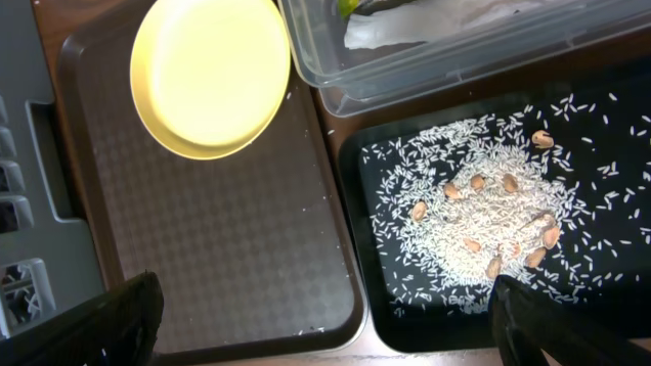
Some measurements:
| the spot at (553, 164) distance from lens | 266 millimeters |
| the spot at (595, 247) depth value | 260 millimeters |
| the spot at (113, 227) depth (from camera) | 393 millimeters |
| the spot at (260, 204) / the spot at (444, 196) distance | 177 millimeters |
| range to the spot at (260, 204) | 339 millimeters |
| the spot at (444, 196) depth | 290 millimeters |
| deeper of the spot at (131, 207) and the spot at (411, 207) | The spot at (131, 207) |
